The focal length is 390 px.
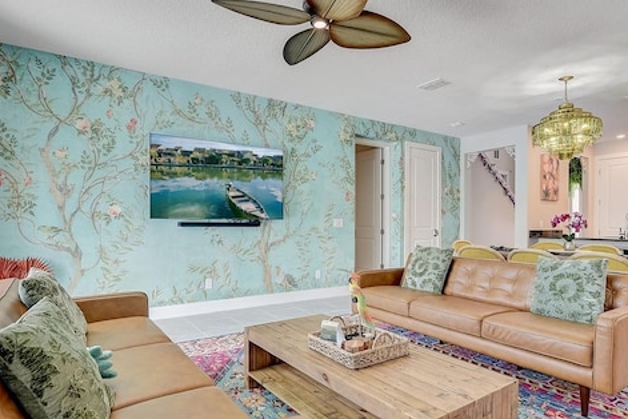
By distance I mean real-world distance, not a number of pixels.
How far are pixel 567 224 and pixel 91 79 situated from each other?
515 centimetres

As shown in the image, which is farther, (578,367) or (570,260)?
(570,260)

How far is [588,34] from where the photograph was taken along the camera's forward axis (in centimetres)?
309

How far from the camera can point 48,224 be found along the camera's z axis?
12.3ft

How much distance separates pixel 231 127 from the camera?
471 cm

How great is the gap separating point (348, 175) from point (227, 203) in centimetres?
193

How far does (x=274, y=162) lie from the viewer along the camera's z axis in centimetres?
490

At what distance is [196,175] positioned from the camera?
14.5 feet

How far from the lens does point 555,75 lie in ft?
13.0

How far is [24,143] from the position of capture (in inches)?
144

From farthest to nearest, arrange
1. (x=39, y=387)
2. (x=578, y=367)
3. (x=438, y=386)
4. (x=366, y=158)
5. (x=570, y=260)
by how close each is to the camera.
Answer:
1. (x=366, y=158)
2. (x=570, y=260)
3. (x=578, y=367)
4. (x=438, y=386)
5. (x=39, y=387)

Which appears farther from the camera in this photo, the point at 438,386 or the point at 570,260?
the point at 570,260

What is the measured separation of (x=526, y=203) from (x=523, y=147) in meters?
0.88

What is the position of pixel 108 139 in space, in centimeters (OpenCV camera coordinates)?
(-205, -70, 403)

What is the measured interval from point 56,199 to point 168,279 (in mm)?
1309

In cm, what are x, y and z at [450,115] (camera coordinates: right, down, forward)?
(197, -135, 566)

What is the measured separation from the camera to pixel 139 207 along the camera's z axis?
164 inches

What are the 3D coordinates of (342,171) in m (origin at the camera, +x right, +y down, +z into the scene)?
(0.41, -0.54, 5.63)

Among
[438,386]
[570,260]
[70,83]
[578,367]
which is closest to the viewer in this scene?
[438,386]

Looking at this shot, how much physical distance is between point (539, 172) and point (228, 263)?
523 centimetres

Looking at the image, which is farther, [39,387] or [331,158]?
[331,158]

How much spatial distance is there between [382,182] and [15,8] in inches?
192

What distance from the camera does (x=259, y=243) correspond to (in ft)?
16.0
